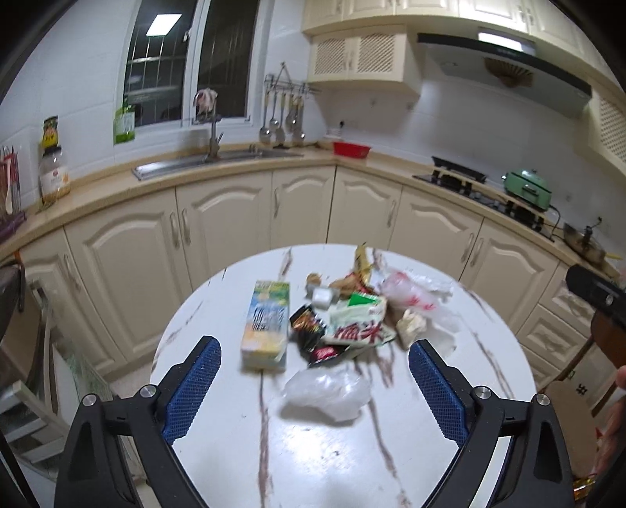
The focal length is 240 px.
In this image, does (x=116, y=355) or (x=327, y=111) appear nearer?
(x=116, y=355)

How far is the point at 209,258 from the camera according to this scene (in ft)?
3.56

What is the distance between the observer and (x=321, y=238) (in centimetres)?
162.1

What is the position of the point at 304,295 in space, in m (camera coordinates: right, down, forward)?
(-0.013, 0.027, 0.399)

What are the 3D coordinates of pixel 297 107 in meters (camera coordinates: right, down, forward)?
(-0.112, -1.308, 1.588)

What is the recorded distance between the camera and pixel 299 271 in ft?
1.50

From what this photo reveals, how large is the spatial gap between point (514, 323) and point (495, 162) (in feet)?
3.28

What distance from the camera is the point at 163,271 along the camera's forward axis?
93.1cm

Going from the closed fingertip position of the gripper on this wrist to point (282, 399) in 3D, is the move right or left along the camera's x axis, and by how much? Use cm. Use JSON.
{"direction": "left", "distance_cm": 3.2}

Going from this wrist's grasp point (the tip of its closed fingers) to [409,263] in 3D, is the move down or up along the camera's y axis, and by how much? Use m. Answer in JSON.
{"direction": "up", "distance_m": 0.069}

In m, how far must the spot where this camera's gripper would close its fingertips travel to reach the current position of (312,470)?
0.15

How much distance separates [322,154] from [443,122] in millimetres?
880

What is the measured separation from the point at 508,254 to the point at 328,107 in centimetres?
178.8

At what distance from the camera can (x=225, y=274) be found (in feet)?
1.41

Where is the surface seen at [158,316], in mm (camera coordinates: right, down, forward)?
(-720, 178, 1004)

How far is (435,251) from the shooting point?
3.782ft

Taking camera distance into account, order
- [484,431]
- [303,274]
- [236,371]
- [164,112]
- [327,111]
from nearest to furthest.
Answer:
[484,431] < [236,371] < [303,274] < [164,112] < [327,111]

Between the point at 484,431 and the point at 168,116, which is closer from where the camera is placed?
the point at 484,431

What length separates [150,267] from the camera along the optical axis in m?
0.88

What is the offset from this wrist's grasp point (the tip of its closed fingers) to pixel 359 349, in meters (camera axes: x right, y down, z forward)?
(0.061, 0.056, 0.181)

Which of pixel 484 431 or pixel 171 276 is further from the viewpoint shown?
pixel 171 276

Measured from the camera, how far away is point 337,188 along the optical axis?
1.44m

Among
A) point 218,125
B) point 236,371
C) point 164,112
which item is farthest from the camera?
point 218,125

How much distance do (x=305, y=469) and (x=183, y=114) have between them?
5.637 ft

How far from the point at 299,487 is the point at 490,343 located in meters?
0.35

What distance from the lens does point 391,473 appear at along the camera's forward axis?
18.0 centimetres

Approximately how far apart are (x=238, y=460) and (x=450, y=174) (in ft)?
4.35
